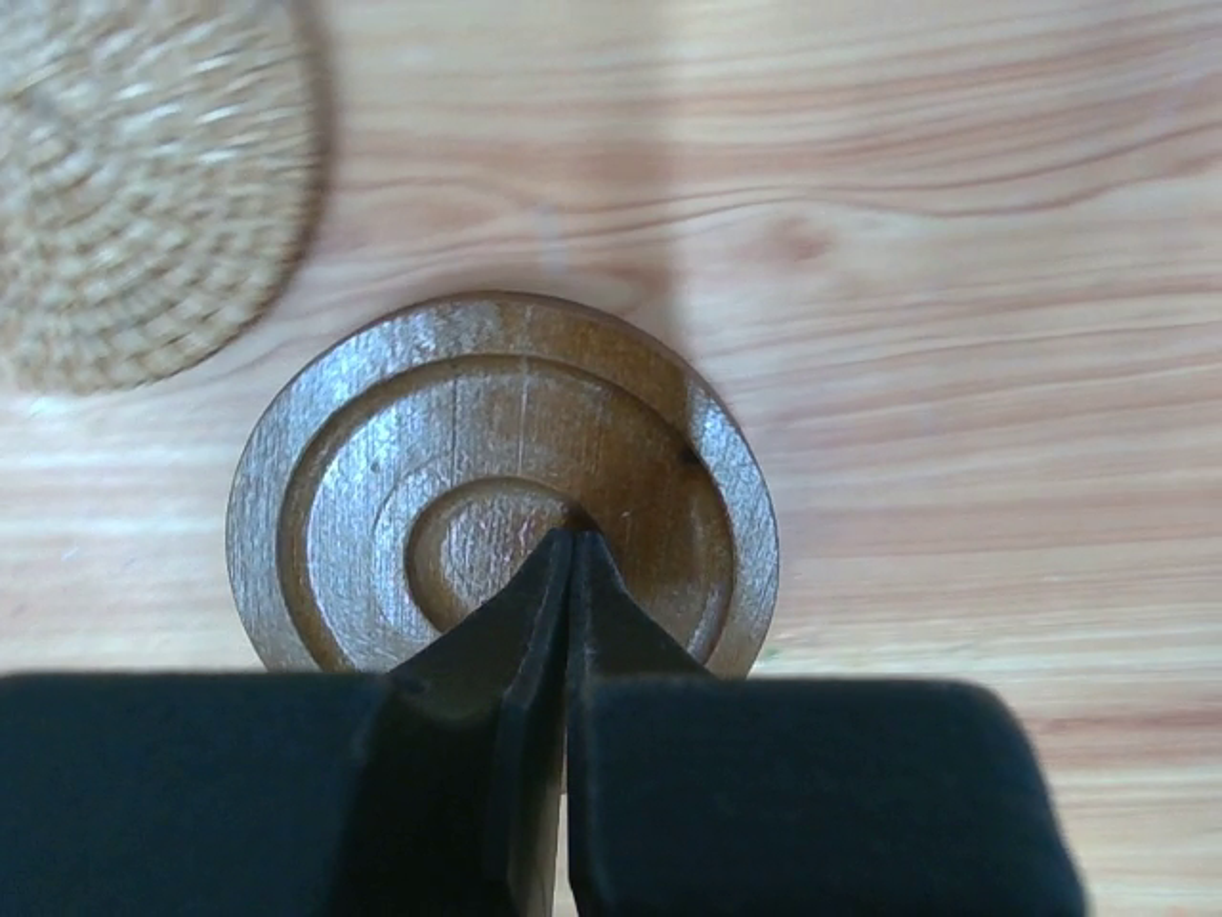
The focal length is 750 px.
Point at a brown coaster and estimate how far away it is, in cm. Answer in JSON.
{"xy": [482, 421], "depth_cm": 14.0}
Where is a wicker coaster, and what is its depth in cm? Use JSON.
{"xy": [163, 144], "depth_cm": 12.5}
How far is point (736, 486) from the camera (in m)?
0.142
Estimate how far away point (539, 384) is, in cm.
13.8
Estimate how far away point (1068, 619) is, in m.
0.162
